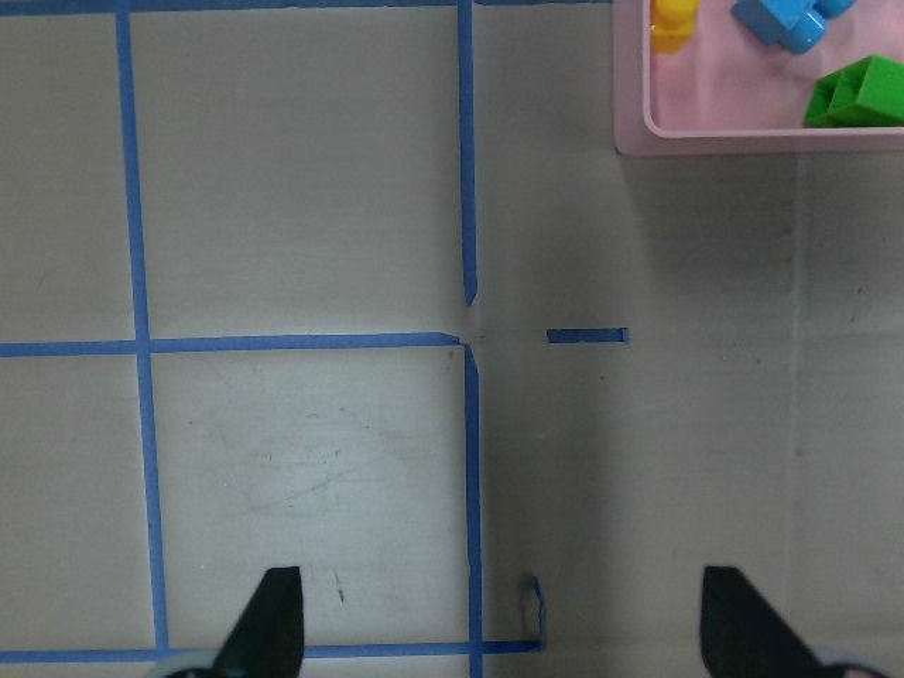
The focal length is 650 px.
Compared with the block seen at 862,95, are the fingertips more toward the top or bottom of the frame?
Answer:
bottom
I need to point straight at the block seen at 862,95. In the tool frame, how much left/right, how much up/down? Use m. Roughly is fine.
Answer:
right: 0.24 metres, up: 0.18 metres
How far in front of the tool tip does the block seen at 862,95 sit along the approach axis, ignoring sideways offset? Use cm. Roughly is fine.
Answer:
about 26 centimetres
